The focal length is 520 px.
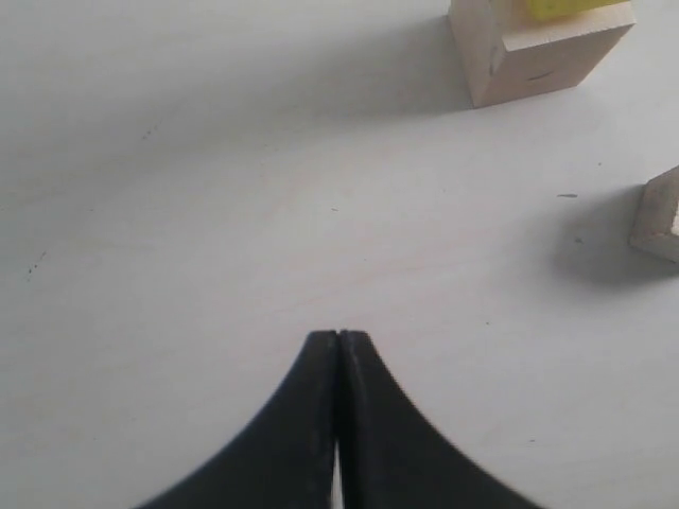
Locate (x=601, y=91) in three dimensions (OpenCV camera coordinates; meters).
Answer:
(0.192, -0.101, 0.384)

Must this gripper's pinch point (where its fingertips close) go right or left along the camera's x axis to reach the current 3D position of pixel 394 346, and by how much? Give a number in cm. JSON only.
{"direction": "right", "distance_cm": 3.6}

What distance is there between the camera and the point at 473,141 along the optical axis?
1.247ft

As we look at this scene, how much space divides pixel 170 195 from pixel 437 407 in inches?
9.37

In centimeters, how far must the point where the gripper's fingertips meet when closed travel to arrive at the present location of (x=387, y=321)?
24.1

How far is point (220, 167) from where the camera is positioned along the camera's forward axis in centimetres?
38.4

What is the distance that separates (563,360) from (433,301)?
9.2cm

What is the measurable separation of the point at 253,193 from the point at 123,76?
0.138 meters

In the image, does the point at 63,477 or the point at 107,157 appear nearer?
the point at 63,477

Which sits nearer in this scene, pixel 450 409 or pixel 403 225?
pixel 450 409

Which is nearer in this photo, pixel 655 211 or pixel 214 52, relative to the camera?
pixel 655 211

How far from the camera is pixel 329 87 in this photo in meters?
0.393

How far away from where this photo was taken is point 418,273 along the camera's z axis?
0.363 m

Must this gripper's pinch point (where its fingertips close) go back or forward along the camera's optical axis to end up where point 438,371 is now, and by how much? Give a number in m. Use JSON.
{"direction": "forward", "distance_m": 0.230}

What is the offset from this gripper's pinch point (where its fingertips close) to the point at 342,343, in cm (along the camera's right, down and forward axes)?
(-0.1, -0.9, -1.1)

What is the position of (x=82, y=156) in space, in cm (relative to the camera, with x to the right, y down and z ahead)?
(-18.9, -5.5, 39.0)

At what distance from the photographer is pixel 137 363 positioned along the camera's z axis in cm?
35.8

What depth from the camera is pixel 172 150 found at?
0.388m

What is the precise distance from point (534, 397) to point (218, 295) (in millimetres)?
222

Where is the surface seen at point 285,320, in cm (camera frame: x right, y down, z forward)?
(-3.6, 6.2, 36.0)

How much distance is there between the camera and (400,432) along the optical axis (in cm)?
7.6

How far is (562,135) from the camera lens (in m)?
0.379

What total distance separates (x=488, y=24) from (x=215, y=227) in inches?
8.84

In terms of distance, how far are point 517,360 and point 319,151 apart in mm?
199

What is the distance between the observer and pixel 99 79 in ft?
1.319
